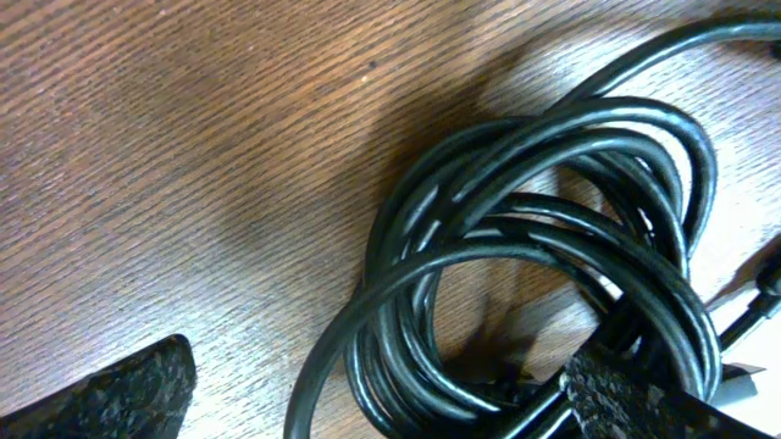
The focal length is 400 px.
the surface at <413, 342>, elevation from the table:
2.1 cm.
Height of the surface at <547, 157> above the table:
2.6 cm.
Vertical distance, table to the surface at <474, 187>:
2.3 cm.
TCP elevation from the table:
3.3 cm.
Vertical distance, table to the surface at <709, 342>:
3.8 cm.
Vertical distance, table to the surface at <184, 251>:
0.0 cm.
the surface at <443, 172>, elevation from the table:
1.7 cm.
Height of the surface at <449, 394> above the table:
2.2 cm.
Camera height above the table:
11.0 cm.
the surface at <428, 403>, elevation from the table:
2.3 cm.
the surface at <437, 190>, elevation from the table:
1.8 cm.
